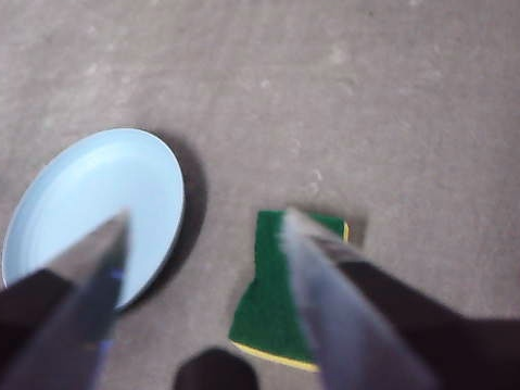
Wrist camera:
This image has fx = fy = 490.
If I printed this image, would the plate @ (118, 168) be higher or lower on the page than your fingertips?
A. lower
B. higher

B. higher

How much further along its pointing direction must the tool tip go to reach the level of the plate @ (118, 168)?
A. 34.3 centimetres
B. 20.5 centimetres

A. 34.3 centimetres

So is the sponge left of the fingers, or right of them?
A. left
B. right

B. right

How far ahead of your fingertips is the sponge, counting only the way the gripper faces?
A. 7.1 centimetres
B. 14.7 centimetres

B. 14.7 centimetres

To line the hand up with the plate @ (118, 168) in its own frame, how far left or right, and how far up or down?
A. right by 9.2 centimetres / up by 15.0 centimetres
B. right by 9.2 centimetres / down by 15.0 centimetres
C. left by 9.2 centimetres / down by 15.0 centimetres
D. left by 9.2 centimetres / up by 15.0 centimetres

C. left by 9.2 centimetres / down by 15.0 centimetres

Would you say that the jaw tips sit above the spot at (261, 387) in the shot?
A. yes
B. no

A. yes

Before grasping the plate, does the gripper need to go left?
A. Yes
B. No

A. Yes

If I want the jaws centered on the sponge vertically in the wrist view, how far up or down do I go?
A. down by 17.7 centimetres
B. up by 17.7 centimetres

A. down by 17.7 centimetres

